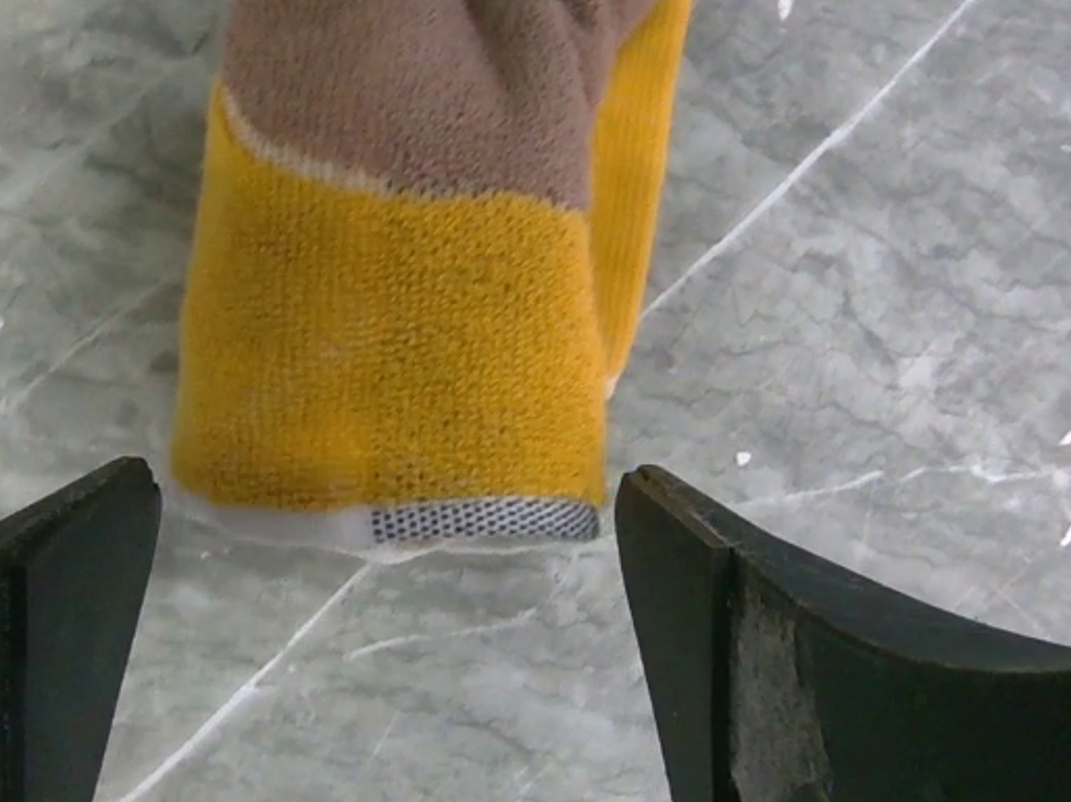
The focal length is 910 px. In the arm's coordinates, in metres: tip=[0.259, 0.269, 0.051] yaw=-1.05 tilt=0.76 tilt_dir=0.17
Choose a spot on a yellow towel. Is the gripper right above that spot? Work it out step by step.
Yellow towel: pixel (444, 107)
Going straight down, the gripper lands at: (385, 488)
Offset right in the picture ≈ 0.008 m
Offset up in the picture ≈ 0.061 m
Picture right, in the arm's axes = (cos(yaw), sin(yaw)) = (cos(-1.05), sin(-1.05)) = (0.498, -0.867)
Picture up, in the arm's axes = (-sin(yaw), cos(yaw)) = (0.867, 0.498)
Move = offset right × picture right + offset up × picture up = 0.008 × (0.498, -0.867) + 0.061 × (0.867, 0.498) = (0.057, 0.023) m
New position = tip + move = (0.259, 0.269) + (0.057, 0.023) = (0.316, 0.292) m
Length of the move = √(0.057² + 0.023²) = 0.061 m
Lined up (within 0.02 m)? 0.061 ≥ 0.02, so no
